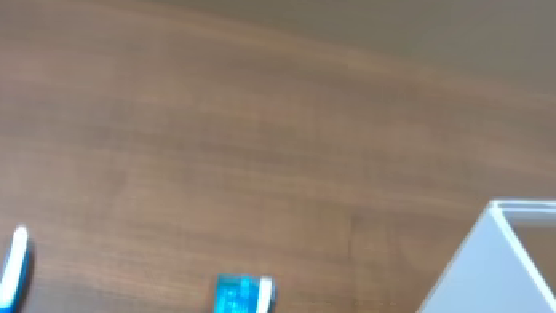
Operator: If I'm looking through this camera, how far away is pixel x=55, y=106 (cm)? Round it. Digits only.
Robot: 41
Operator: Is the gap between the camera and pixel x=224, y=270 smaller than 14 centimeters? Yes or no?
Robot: no
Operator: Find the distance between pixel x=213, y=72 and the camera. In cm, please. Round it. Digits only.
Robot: 49
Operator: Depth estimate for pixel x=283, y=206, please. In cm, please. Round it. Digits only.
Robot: 37
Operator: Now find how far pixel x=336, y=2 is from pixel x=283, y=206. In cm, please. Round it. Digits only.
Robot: 29
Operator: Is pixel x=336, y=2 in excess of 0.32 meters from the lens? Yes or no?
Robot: yes
